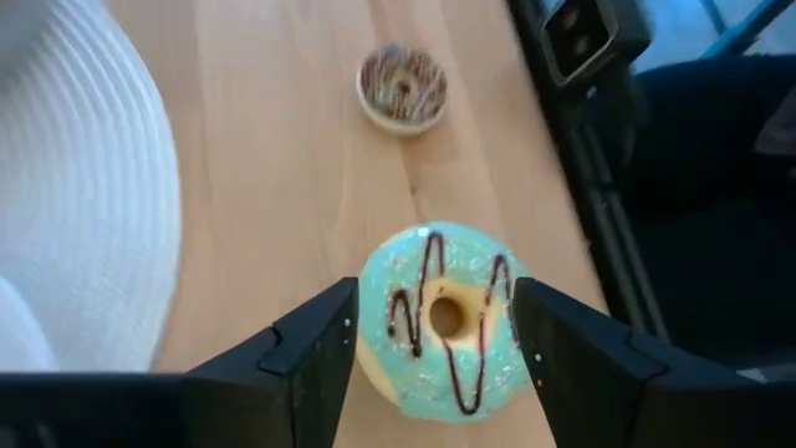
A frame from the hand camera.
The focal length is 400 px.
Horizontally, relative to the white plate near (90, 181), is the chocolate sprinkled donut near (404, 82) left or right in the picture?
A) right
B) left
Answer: A
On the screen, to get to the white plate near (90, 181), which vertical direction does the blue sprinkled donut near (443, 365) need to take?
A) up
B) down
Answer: A
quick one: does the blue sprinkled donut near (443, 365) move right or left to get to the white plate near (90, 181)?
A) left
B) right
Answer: A
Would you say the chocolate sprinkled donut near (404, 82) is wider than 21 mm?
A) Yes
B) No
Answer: A
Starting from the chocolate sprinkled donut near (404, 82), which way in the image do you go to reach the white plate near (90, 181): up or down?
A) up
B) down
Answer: B
